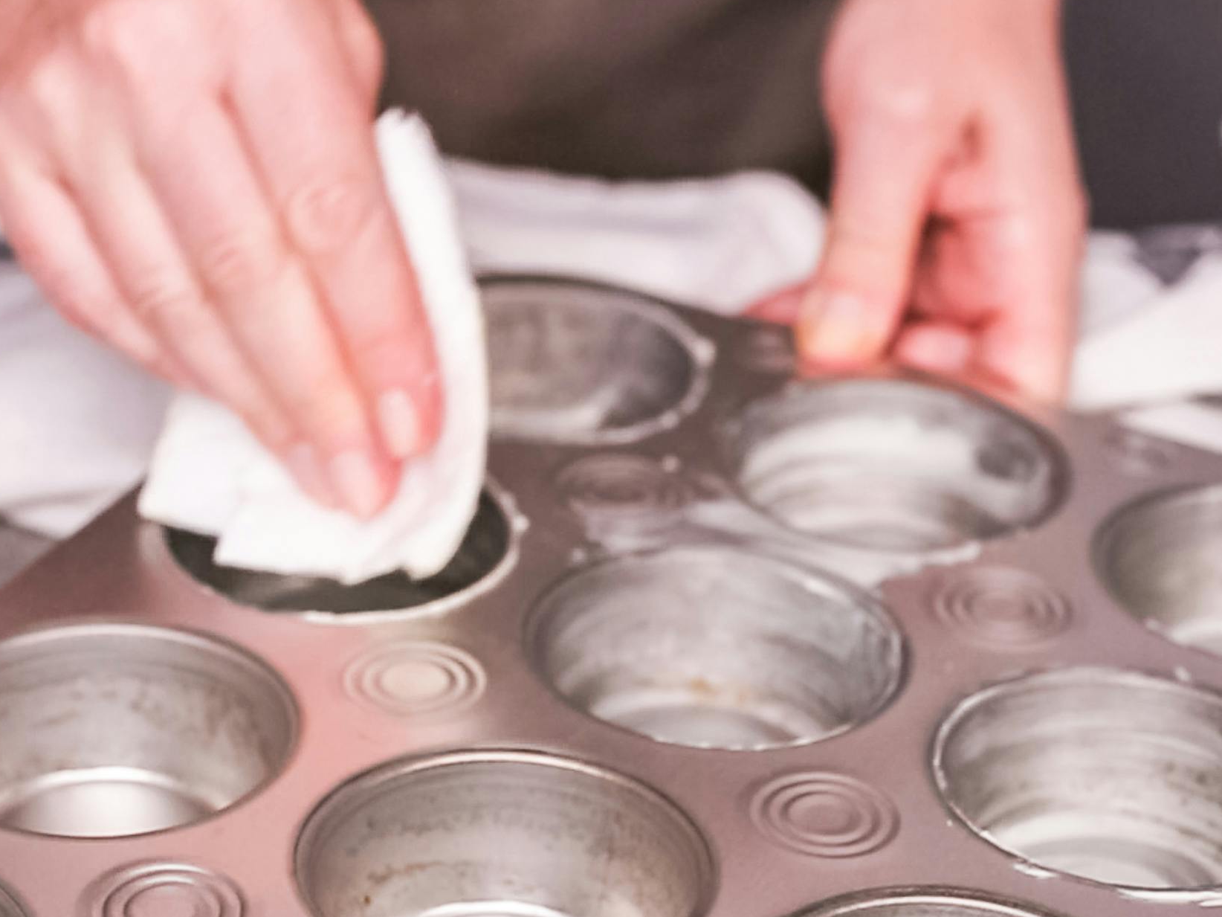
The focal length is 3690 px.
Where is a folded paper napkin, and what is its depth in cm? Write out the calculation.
Location: (430, 486)
Edges: (259, 570), (451, 190)
Size in pixels = √((451 - 259)² + (570 - 190)²) = 426 px
True size ≈ 7.7 cm
Depth = focal length × true size / size in pixels = 3690 × 7.7 / 426 = 66.7 cm
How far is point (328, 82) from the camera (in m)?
0.651
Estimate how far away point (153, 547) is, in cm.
66.4
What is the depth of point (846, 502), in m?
0.750
